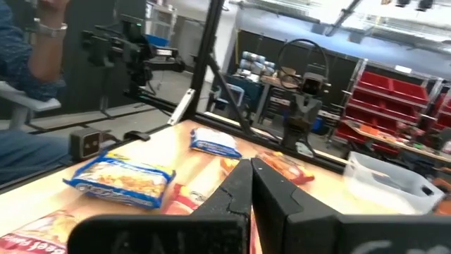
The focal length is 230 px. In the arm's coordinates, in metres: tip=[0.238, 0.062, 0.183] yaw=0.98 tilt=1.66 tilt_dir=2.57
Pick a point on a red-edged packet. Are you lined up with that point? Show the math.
Red-edged packet: at (185, 200)
Spot straight below the gripper: below the picture
Gap right in the picture ≈ -0.030 m
Gap up in the picture ≈ 0.193 m
Picture right, in the arm's axes = (cos(yaw), sin(yaw)) = (cos(0.98), sin(0.98)) = (0.557, 0.830)
Picture up, in the arm's axes = (-sin(yaw), cos(yaw)) = (-0.830, 0.557)
Move = gap right × picture right + gap up × picture up = -0.030 × (0.557, 0.830) + 0.193 × (-0.830, 0.557) = (-0.177, 0.083) m
Target = tip + move = (0.238, 0.062) + (-0.177, 0.083) = (0.061, 0.145) m
Distance to move = √((-0.177)² + 0.083²) = 0.195 m
Lined up (within 0.02 m)? 0.195 ≥ 0.02, so no
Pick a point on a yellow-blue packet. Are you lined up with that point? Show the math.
Yellow-blue packet: at (118, 180)
Spot straight below the gripper: below the picture
Gap right in the picture ≈ -0.131 m
Gap up in the picture ≈ 0.193 m
Picture right, in the arm's axes = (cos(yaw), sin(yaw)) = (cos(0.98), sin(0.98)) = (0.557, 0.830)
Picture up, in the arm's axes = (-sin(yaw), cos(yaw)) = (-0.830, 0.557)
Move = gap right × picture right + gap up × picture up = -0.131 × (0.557, 0.830) + 0.193 × (-0.830, 0.557) = (-0.233, -0.001) m
Target = tip + move = (0.238, 0.062) + (-0.233, -0.001) = (0.005, 0.061) m
Distance to move = √((-0.233)² + (-0.001)²) = 0.233 m
Lined up (within 0.02 m)? 0.233 ≥ 0.02, so no
